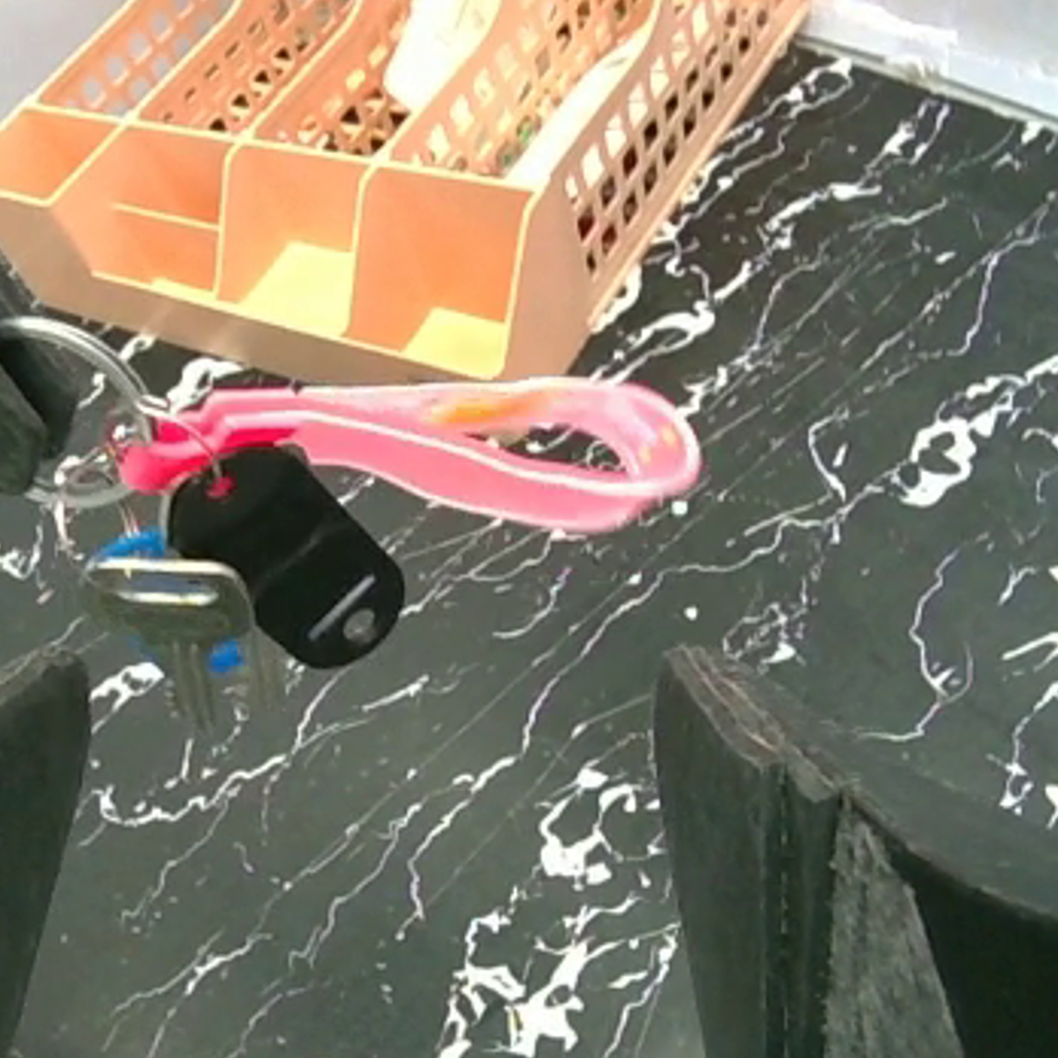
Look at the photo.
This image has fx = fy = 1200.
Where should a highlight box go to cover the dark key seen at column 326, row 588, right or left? left
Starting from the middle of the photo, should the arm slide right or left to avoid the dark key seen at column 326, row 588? right
